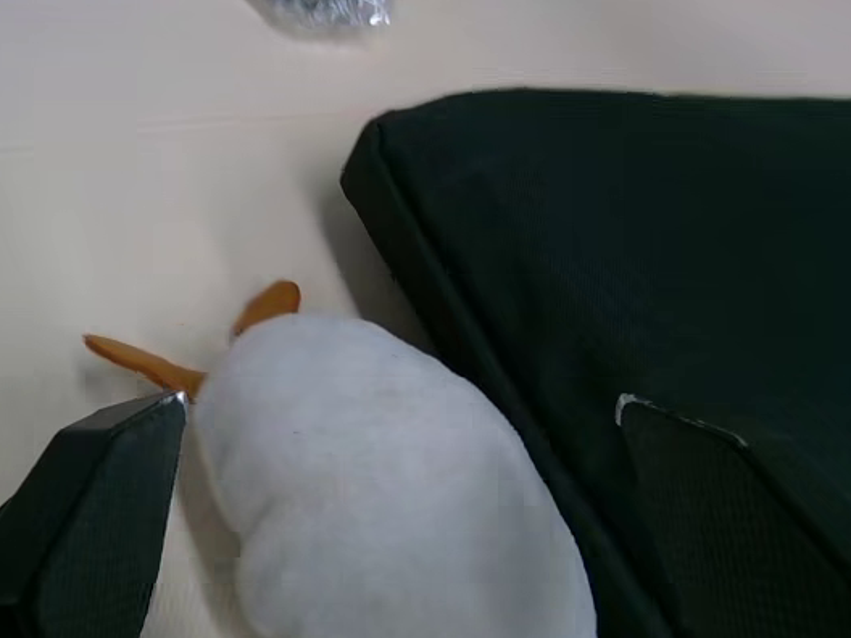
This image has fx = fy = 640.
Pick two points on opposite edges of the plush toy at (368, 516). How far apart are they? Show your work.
Actual span ~ 6.3 cm
Edge pixels: (237, 592), (515, 432)
Apparent span = sqrt((515 - 237)**2 + (592 - 432)**2) = 321 px
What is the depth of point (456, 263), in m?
0.160
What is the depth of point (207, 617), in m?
0.128
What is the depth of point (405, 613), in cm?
10.4
